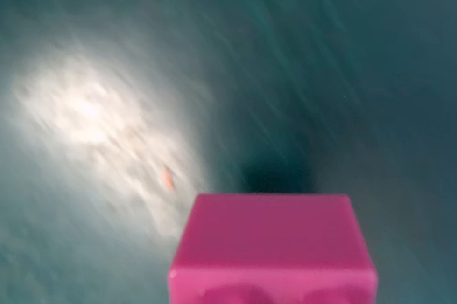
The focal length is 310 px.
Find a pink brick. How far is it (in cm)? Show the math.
Pixel: (271, 281)
Edges: (171, 301), (374, 301)
Size in the image = 374 - 171 = 203 px
Real size ~ 4.0 cm
Distance from the camera = focal length * real size / size in the image = 310 * 4.0 / 203 = 6.1 cm
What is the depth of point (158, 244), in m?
0.11
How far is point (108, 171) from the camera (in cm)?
9.8
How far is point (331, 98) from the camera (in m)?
0.09
